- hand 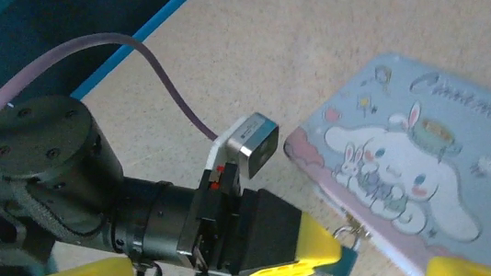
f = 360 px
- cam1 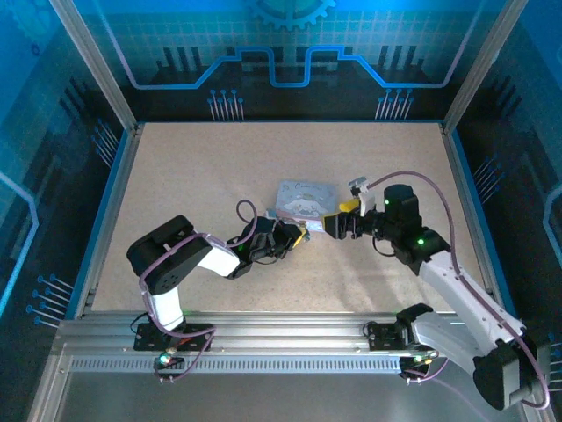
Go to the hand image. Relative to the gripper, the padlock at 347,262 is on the right.
